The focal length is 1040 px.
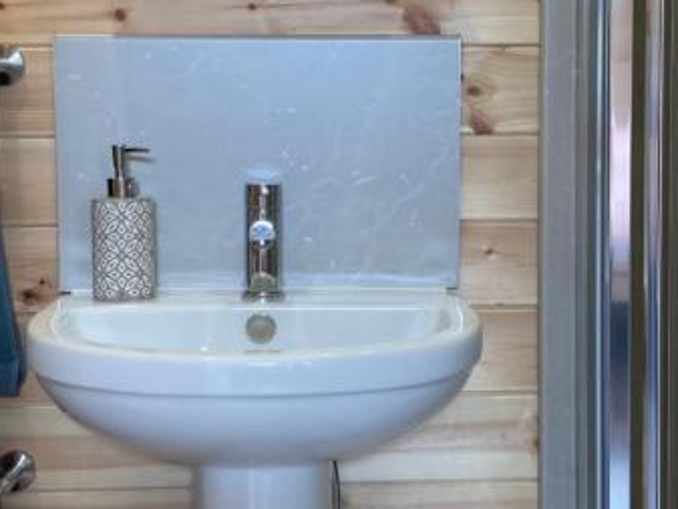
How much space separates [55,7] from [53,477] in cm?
66

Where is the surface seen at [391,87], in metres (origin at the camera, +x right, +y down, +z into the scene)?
(0.07, -0.23, 1.43)

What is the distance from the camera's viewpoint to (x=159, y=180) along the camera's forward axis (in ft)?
4.72

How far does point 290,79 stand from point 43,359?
529mm

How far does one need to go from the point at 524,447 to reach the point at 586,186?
401 millimetres

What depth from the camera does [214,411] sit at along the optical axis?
1.04 meters

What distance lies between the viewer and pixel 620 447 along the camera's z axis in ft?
4.10

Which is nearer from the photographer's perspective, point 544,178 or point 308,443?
point 308,443

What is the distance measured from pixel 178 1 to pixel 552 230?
0.60 m

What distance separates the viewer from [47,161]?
1.46 m

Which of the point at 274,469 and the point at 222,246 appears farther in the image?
the point at 222,246

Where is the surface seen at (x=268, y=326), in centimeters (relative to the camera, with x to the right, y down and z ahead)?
(-9, 9, 132)

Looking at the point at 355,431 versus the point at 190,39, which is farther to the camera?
the point at 190,39

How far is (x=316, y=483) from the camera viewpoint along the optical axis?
1266 mm

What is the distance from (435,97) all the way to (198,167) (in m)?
0.34

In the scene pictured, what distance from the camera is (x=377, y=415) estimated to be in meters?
1.07

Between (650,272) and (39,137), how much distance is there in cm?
84

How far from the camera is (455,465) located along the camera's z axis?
1.49m

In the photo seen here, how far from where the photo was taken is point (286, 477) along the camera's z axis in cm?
123

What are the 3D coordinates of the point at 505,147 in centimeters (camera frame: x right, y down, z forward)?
(23, -15, 144)

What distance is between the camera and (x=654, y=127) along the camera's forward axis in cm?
109
